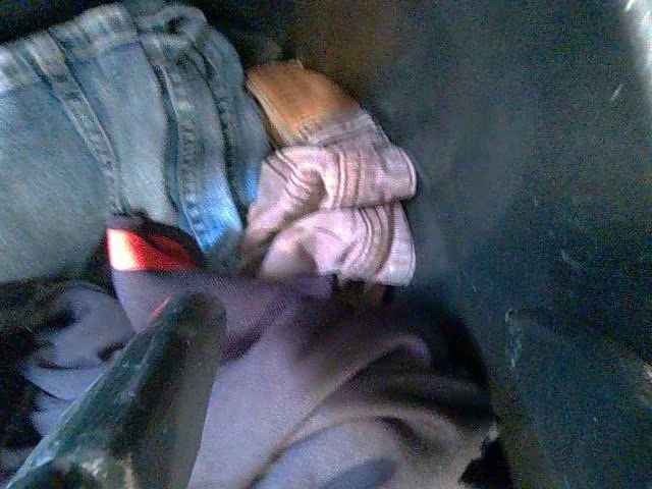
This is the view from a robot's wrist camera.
What is the distance between the spot located at (x=295, y=376) and the pink striped cloth located at (x=336, y=214), measured point to point?
=> 8.4cm
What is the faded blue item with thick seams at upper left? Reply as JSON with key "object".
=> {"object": "denim garment"}
Say the depth of the pink striped cloth located at (x=336, y=214).
=> 19.2cm
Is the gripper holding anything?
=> No, the gripper doesn't appear to be holding anything, though one finger is over the purplish-grey fabric.
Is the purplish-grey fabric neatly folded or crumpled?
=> Crumpled
